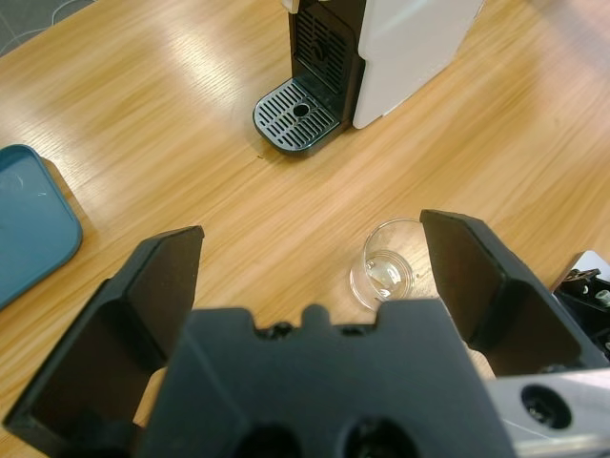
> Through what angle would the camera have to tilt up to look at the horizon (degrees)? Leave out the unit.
71
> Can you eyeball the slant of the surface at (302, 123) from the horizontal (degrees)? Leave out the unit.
2
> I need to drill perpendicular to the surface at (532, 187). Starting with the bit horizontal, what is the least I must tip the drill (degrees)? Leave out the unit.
90
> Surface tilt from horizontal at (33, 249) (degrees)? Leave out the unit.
0
